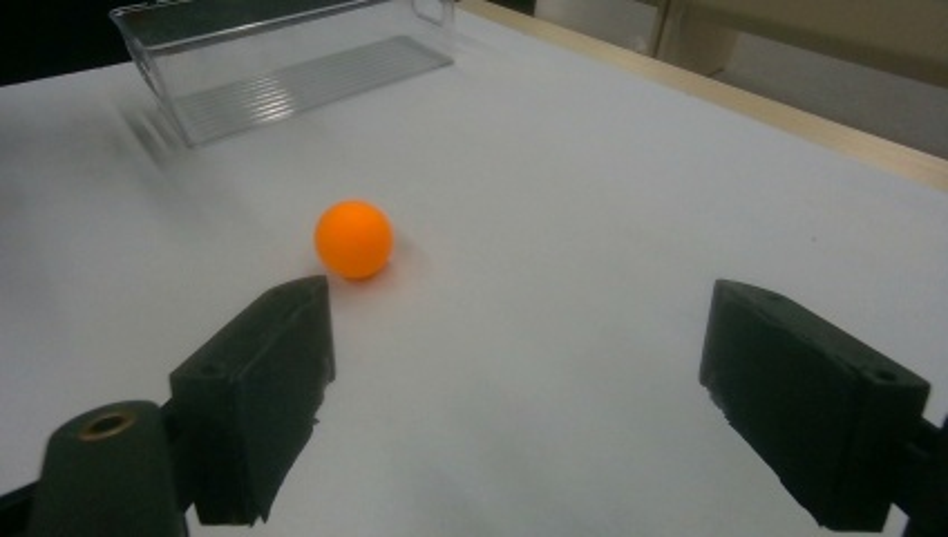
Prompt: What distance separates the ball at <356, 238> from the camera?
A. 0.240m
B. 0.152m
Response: A.

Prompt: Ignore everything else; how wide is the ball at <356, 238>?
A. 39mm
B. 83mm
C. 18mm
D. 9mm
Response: A.

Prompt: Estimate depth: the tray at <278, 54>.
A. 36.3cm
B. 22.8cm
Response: A.

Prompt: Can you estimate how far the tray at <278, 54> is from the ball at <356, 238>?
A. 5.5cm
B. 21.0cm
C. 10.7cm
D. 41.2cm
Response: B.

